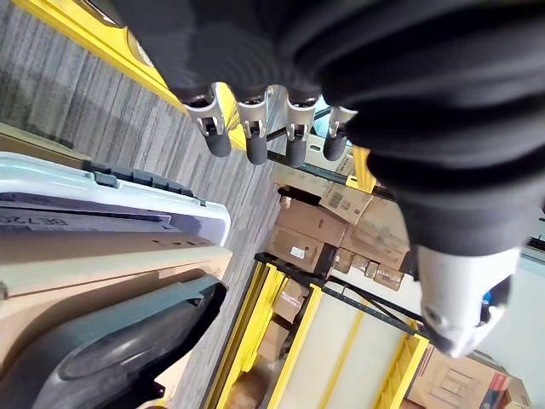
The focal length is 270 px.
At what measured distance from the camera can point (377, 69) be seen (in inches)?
2.42

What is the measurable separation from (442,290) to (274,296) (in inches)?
74.69

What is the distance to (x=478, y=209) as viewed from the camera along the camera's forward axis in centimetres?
7.1

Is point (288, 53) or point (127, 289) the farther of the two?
point (127, 289)

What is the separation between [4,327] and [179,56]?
0.792 feet

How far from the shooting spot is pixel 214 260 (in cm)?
43.3

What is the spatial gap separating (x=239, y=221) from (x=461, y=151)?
61.19 inches

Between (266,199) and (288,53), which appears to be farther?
(266,199)

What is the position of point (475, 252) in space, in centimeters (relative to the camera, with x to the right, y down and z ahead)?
(6.2, 1.0, 8.5)

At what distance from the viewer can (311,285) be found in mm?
1833

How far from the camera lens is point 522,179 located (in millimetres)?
66

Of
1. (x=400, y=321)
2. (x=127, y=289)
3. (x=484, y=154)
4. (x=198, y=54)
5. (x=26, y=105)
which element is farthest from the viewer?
(x=400, y=321)

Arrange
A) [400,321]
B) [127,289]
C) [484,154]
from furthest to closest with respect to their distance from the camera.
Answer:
1. [400,321]
2. [127,289]
3. [484,154]

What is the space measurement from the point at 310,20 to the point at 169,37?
0.142 ft

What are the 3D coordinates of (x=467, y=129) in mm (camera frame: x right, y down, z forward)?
(42, -20, 59)

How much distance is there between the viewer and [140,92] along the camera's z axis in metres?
0.796

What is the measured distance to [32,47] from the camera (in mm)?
536

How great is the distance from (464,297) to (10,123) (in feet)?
2.671

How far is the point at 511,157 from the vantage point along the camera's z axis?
62 mm

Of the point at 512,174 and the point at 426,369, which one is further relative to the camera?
the point at 426,369

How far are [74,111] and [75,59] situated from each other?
117 millimetres

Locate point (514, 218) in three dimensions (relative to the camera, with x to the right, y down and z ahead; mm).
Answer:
(67, 0, 76)

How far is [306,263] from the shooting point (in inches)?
76.45
